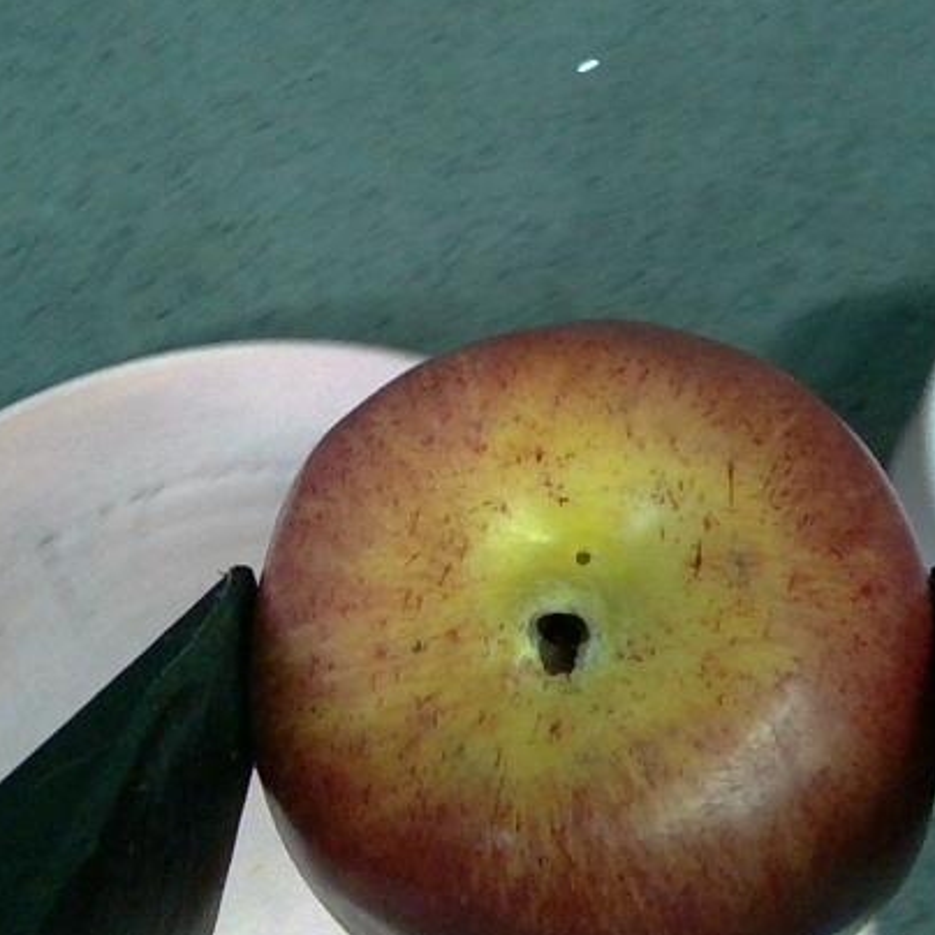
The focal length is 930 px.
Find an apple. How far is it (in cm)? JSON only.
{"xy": [593, 637], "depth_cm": 7.9}
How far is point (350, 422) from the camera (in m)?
0.097
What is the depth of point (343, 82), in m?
0.291
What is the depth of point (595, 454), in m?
0.085
